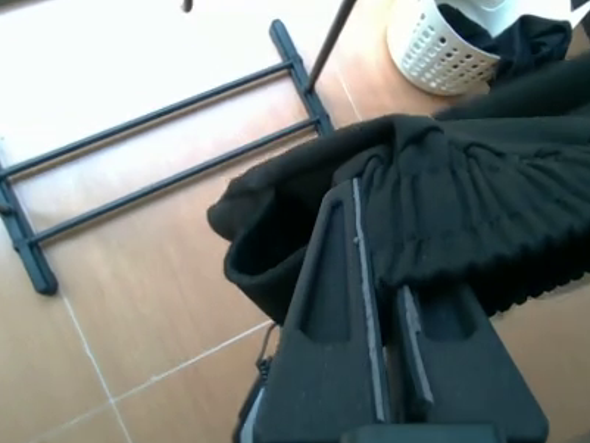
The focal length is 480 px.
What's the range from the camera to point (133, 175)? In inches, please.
Approximately 52.6 inches.
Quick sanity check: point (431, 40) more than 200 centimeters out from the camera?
No.
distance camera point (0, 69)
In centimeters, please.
Approximately 133.3 centimeters.
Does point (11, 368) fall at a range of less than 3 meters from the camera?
Yes.
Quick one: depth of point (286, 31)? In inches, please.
Approximately 57.0 inches.
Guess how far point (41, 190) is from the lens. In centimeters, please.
Approximately 129.8 centimeters.
